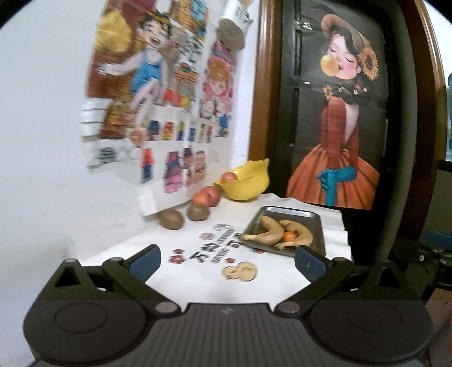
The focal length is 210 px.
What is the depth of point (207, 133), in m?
0.688
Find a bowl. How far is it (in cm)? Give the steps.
Location: (251, 182)
Edge pixels: (224, 192), (267, 171)
Size in the image = √((267 - 224)² + (192 - 171)²) = 48 px
Real size ≈ 17.6 cm
Distance from the camera = focal length × real size / size in the image = 210 × 17.6 / 48 = 77.0 cm
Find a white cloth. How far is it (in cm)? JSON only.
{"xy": [192, 281], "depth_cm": 33.5}
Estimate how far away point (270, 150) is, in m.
1.007
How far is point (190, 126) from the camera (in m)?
0.582
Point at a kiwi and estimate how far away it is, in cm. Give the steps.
Location: (197, 212)
Edge pixels: (187, 211), (209, 214)
Size in the image = √((209 - 187)² + (214 - 211)²) = 22 px
Real size ≈ 6.3 cm
Distance from the camera = focal length × real size / size in the image = 210 × 6.3 / 22 = 60.1 cm
